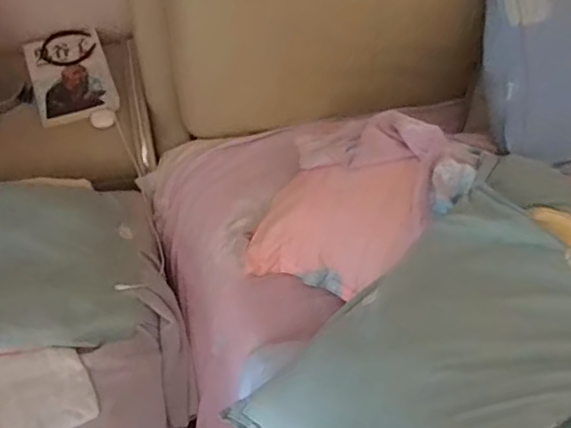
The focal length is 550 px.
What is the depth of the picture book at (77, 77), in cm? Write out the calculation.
Edge pixels: (61, 30), (83, 118)
True span ≈ 22.6 cm
Apparent span = sqrt((83 - 61)^2 + (118 - 30)^2) = 91 px
Depth = focal length * true span / apparent span = 550 * 22.6 / 91 = 136.6 cm
